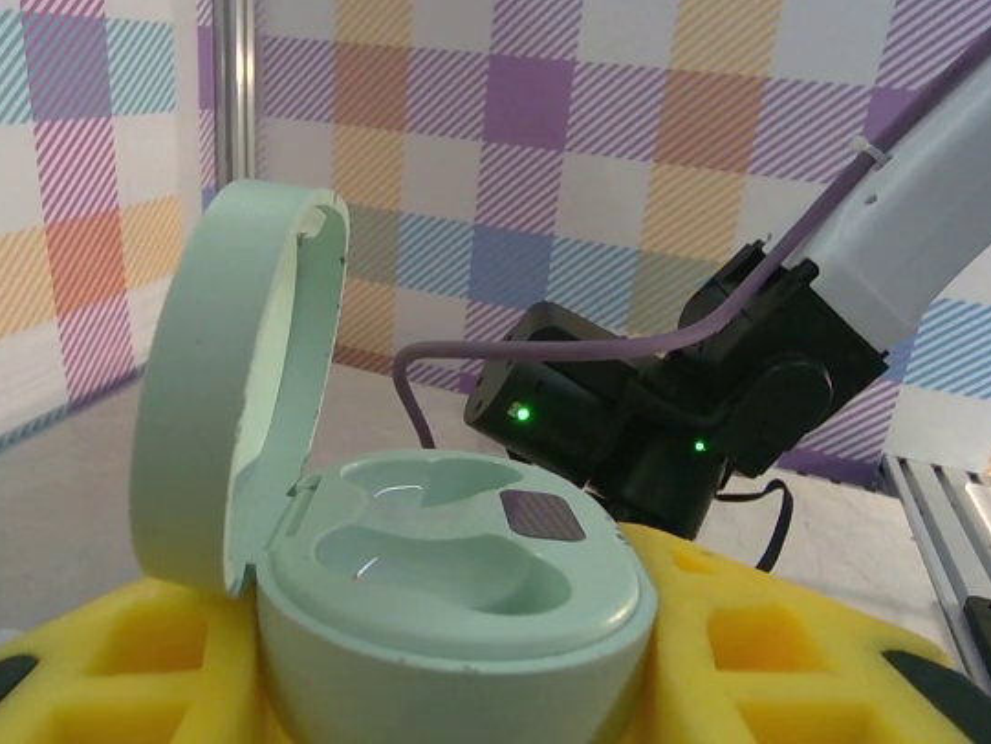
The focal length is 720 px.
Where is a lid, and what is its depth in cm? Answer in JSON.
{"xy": [237, 367], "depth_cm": 5.8}
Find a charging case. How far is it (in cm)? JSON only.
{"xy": [462, 647], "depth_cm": 5.4}
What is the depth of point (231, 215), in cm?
6.5
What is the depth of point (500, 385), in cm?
32.6
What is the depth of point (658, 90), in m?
0.68
